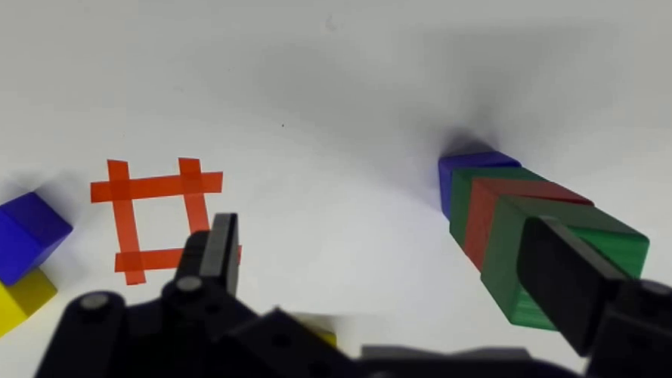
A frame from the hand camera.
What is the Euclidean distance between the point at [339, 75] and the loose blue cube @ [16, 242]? ~29.2 centimeters
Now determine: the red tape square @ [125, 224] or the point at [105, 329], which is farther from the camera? the red tape square @ [125, 224]
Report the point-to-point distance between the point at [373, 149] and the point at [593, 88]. ~17.3 centimeters
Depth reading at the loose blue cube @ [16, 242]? ~39.0 centimeters
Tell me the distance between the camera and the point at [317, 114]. ~42.1 centimeters
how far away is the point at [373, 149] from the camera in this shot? ~42.9 centimeters
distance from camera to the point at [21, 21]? ~39.8 centimeters
